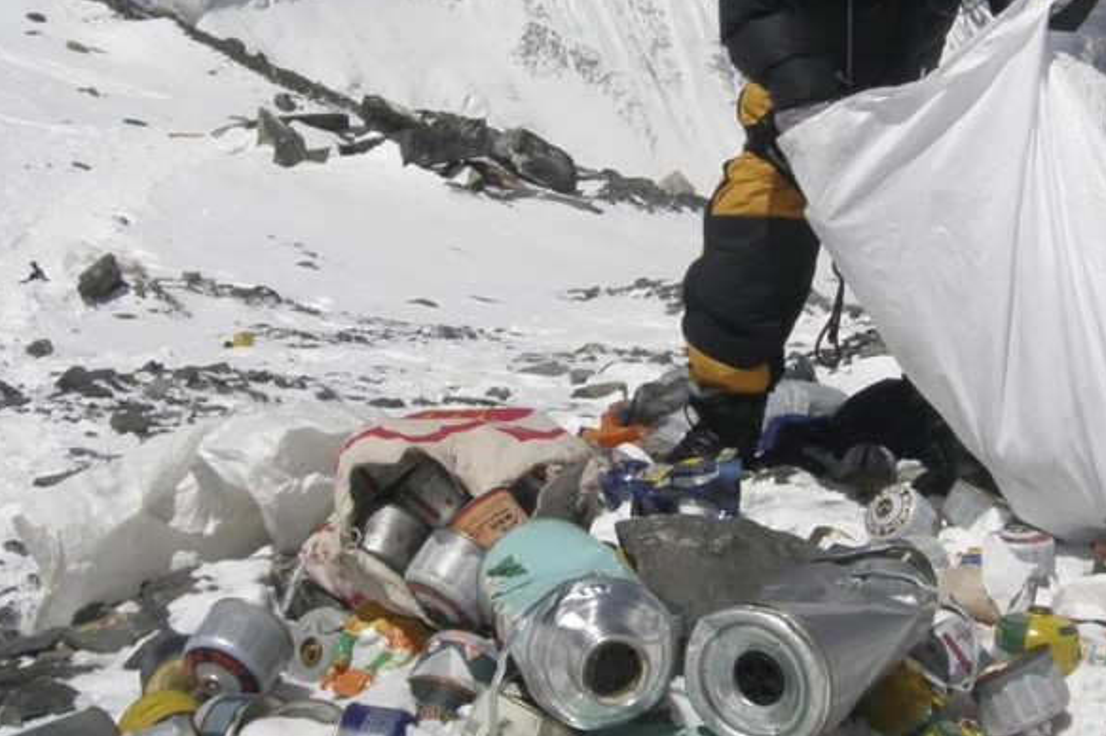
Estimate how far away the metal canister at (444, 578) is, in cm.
321.5
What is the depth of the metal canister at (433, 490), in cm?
364.1
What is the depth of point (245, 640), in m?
3.033
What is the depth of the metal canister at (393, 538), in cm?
349.4
